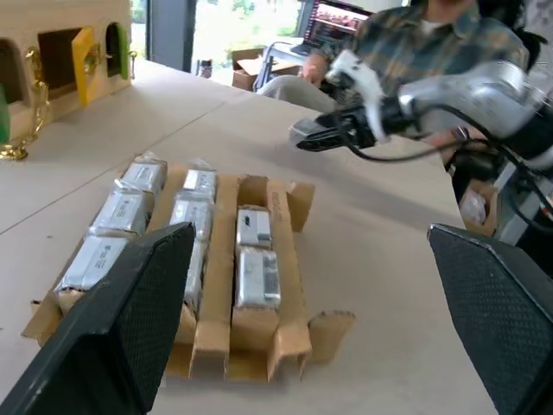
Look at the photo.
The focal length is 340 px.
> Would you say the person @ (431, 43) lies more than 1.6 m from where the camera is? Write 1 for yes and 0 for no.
0
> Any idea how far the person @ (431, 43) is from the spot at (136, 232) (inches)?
35.5 in
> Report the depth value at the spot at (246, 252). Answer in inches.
8.3 in
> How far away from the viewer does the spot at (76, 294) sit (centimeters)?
17.2 cm
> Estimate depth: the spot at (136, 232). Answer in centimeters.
21.7 cm
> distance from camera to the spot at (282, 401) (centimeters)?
18.7 cm
